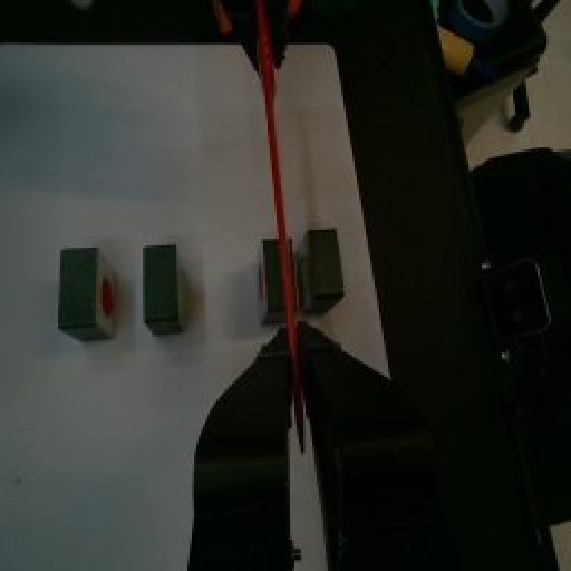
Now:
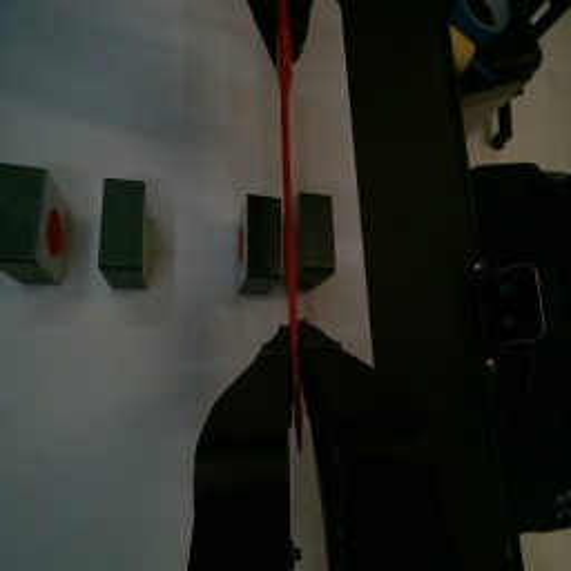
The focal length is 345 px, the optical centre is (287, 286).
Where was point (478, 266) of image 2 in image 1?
[485, 266]
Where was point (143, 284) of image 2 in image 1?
[180, 329]
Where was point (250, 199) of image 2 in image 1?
[265, 243]
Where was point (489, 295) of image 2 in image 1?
[497, 293]
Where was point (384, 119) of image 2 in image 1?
[382, 146]
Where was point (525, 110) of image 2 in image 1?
[542, 86]
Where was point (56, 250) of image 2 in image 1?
[109, 311]
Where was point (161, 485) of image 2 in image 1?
hidden
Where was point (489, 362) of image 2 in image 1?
[503, 355]
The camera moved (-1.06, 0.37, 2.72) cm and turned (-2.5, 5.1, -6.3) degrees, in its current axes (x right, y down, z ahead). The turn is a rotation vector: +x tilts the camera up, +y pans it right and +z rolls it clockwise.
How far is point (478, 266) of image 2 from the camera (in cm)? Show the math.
In image 1: (485, 266)
Lens distortion: small
Corrected for the turn = (485, 266) rotated by (2.5, -5.1, 6.3) degrees = (448, 271)
Parallax in x = 448 - 478 = -30 px
Pixels from centre = 448 - 287 = 161 px
Depth = (focal length * move right - pixels from centre * move ahead) / parallax = (345 * (-1.06) - 161 * 2.72) / (-30) = (-365.7 - 437.92) / (-30) = -803.62 / (-30) = 26.8 cm
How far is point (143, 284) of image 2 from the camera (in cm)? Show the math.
In image 1: (180, 329)
Lens distortion: small, but non-square pixels can throw off triangulation
Estimated depth ~ 19.5 cm
